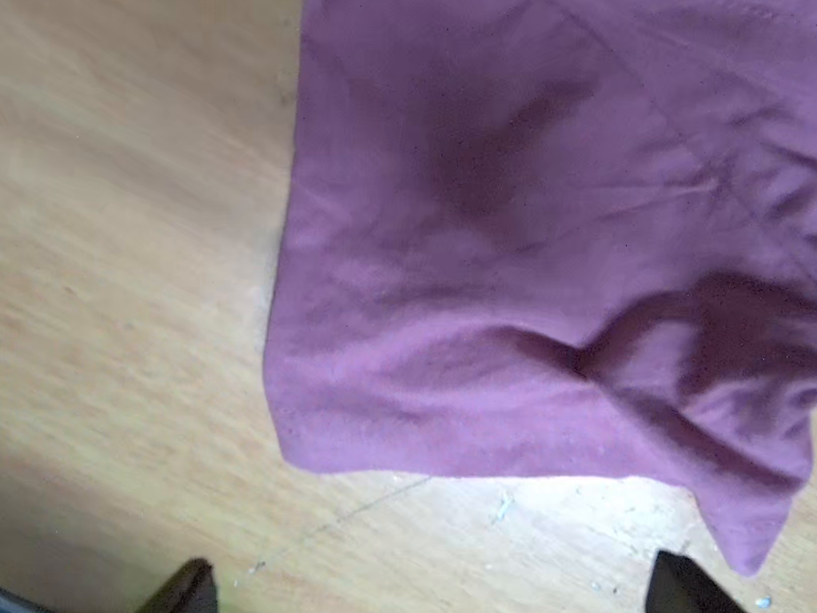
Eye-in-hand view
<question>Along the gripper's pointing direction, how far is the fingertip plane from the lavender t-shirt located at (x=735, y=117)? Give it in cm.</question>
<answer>8.2 cm.</answer>
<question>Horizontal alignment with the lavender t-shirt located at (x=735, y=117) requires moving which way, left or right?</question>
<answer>Right.</answer>
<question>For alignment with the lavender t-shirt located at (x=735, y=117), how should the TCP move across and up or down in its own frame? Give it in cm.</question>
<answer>Right 8.3 cm / up 5.9 cm.</answer>
